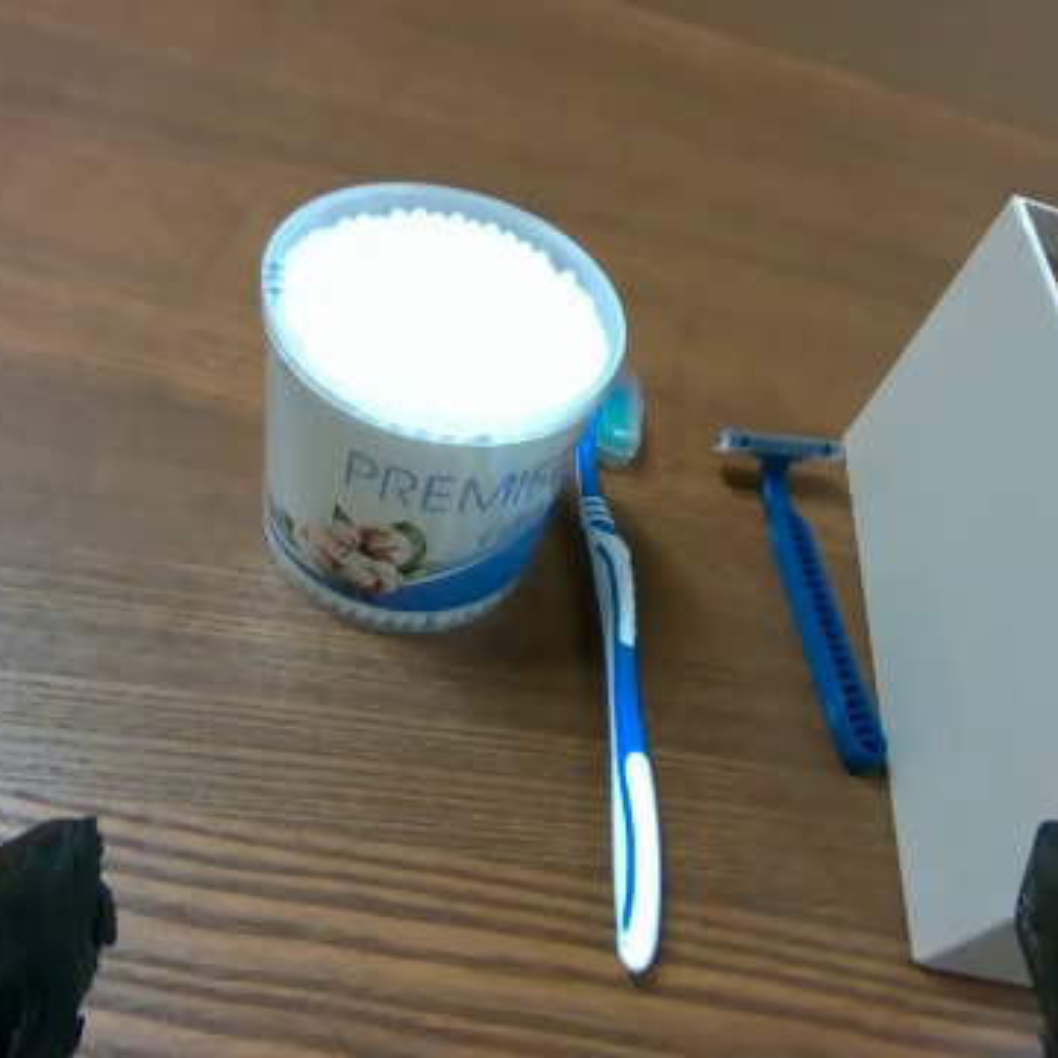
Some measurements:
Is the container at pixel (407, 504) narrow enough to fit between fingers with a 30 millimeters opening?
no
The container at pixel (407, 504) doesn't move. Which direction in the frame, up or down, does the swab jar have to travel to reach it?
down
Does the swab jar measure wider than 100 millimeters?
no
